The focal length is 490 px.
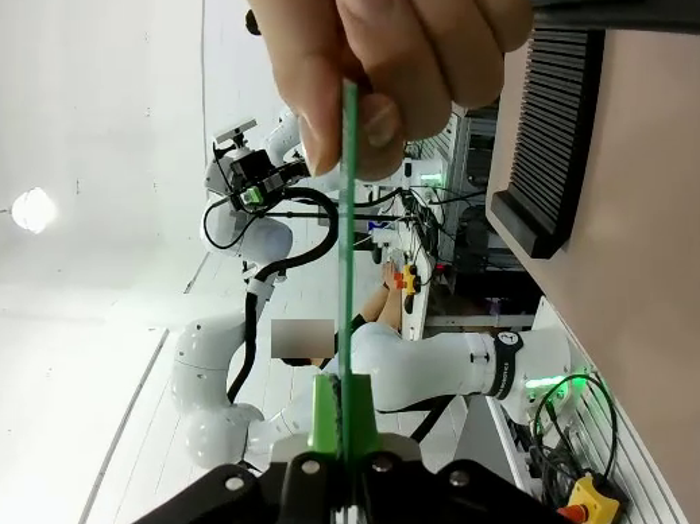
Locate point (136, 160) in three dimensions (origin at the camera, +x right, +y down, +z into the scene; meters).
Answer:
(-2.108, -1.012, 4.435)

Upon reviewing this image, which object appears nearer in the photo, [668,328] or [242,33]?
[668,328]

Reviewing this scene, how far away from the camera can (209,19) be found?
3.959 meters

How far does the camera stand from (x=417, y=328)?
2039 mm

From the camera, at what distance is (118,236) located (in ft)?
15.625

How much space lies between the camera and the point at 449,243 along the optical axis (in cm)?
187.0

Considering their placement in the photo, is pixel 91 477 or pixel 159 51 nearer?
pixel 91 477

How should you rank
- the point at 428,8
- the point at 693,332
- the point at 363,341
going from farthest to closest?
the point at 363,341 > the point at 693,332 > the point at 428,8

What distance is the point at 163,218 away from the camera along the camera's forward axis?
4.742 metres

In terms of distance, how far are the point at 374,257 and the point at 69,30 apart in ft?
12.335

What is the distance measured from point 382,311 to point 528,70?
207.6cm

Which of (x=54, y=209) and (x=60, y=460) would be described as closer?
(x=60, y=460)

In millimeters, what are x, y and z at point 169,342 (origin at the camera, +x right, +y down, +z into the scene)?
(-1351, 607, 3434)

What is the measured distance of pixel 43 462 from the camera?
7.526ft

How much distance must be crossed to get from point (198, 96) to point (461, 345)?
4149 millimetres

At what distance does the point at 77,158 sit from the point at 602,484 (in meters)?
5.060

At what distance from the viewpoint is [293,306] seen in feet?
13.511

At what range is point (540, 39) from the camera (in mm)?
593

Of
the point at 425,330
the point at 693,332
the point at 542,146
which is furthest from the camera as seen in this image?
the point at 425,330

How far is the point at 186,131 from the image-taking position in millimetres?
4375

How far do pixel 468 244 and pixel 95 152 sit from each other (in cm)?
391.7

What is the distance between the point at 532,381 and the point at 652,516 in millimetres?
330

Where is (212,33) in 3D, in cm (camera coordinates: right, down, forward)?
(-125.0, -212.3, 401.6)
